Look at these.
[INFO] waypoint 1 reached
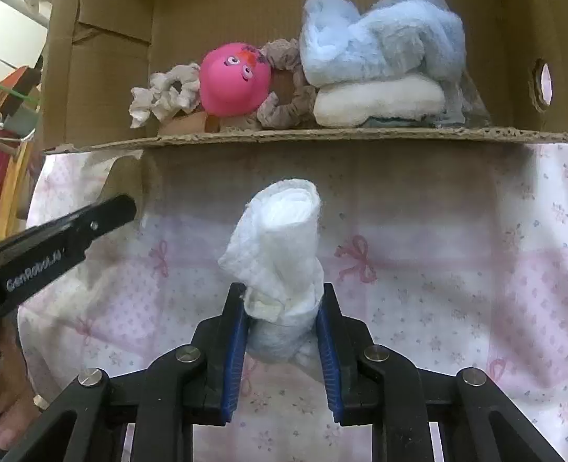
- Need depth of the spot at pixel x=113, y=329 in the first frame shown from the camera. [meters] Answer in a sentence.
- I'd say 0.199 meters.
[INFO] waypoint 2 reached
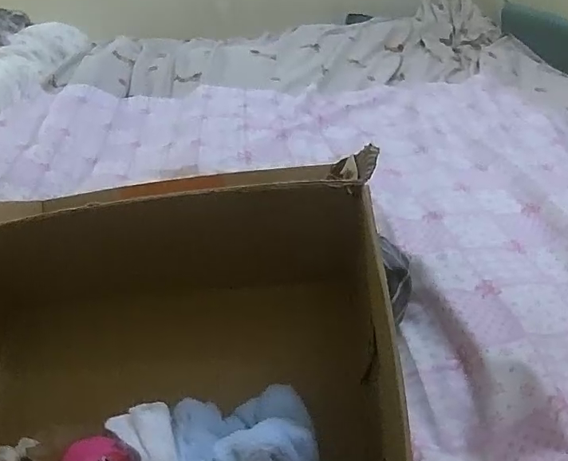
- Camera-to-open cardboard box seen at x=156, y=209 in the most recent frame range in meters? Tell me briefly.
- Roughly 0.278 meters from the viewpoint.
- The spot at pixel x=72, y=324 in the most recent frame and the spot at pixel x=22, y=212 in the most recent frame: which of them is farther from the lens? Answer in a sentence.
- The farther one is the spot at pixel x=22, y=212 in the most recent frame.
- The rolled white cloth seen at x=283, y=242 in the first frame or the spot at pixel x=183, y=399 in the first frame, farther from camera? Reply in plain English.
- The rolled white cloth seen at x=283, y=242 in the first frame.
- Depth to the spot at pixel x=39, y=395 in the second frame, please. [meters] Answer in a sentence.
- The spot at pixel x=39, y=395 in the second frame sits about 0.303 meters away.
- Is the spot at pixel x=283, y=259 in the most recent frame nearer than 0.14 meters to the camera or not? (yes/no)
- No
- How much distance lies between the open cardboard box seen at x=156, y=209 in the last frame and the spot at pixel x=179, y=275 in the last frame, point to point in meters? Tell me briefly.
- Around 0.071 meters.
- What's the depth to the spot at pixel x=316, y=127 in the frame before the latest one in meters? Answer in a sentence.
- The spot at pixel x=316, y=127 in the frame before the latest one sits about 0.178 meters away.
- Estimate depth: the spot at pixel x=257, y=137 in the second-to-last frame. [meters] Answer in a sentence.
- That's 0.104 meters.
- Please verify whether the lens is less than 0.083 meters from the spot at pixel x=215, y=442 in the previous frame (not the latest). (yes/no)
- No
